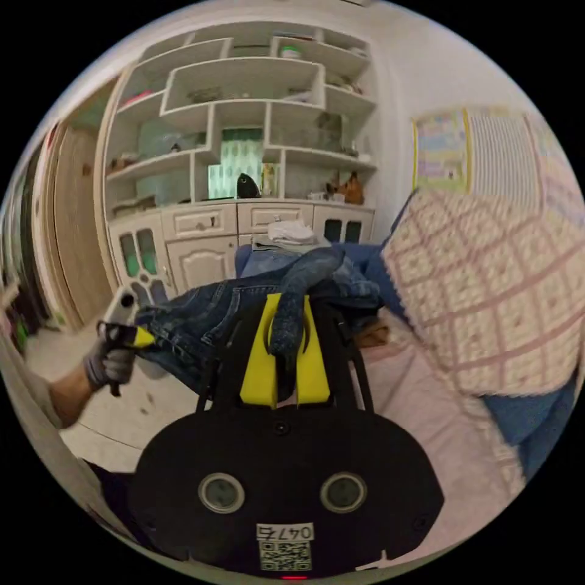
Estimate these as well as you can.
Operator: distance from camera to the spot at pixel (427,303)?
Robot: The spot at pixel (427,303) is at a depth of 24.1 inches.
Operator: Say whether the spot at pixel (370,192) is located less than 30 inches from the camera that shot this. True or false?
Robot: false
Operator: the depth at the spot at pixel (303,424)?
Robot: In camera coordinates, the spot at pixel (303,424) has a depth of 1.8 inches.
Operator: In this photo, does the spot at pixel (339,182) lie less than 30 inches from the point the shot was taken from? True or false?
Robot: false
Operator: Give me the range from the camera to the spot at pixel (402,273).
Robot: The estimated depth of the spot at pixel (402,273) from the camera is 30.0 inches.
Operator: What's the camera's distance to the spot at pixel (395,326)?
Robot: The camera sees the spot at pixel (395,326) at a depth of 26.9 inches.
